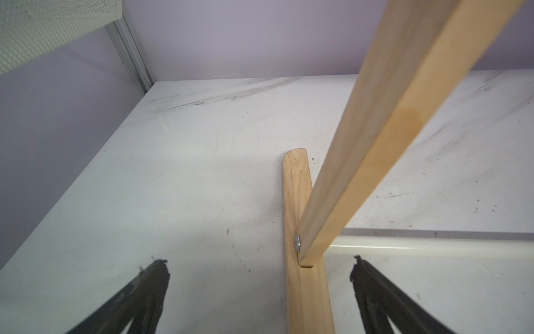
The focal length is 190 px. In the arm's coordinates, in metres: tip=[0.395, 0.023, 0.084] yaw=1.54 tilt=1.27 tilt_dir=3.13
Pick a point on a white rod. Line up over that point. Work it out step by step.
White rod: pixel (433, 245)
Going straight down, the gripper lands at: (268, 302)
Offset right in the picture ≈ 0.135 m
Offset up in the picture ≈ 0.032 m
Picture right, in the arm's axes = (cos(yaw), sin(yaw)) = (cos(1.54), sin(1.54)) = (0.031, 1.000)
Picture up, in the arm's axes = (-sin(yaw), cos(yaw)) = (-1.000, 0.031)
Move = offset right · picture right + offset up · picture up = 0.135 · (0.031, 1.000) + 0.032 · (-1.000, 0.031) = (-0.028, 0.136) m
Goal = tip + move = (0.395, 0.023) + (-0.028, 0.136) = (0.367, 0.159) m
Distance to move = √((-0.028)² + 0.136²) = 0.139 m
Lined up already (within 0.02 m)? 0.139 ≥ 0.02, so no
